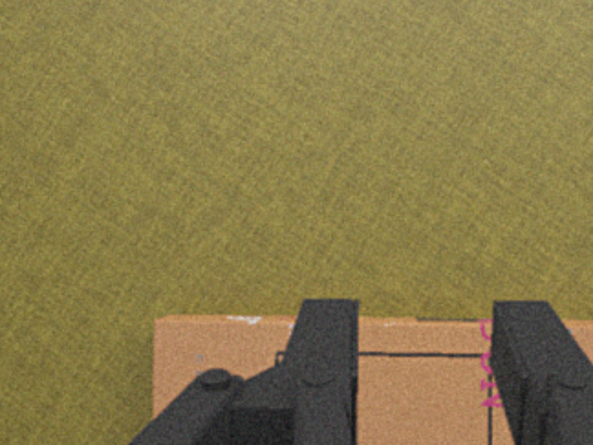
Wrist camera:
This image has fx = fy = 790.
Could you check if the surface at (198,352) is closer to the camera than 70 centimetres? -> Yep
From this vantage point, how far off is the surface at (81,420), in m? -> 0.346 metres
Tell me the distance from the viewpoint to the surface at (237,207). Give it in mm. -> 340 millimetres
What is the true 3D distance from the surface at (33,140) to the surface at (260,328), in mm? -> 132 millimetres
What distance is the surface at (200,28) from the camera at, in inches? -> 13.6 inches
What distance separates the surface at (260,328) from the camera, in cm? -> 31.2 centimetres
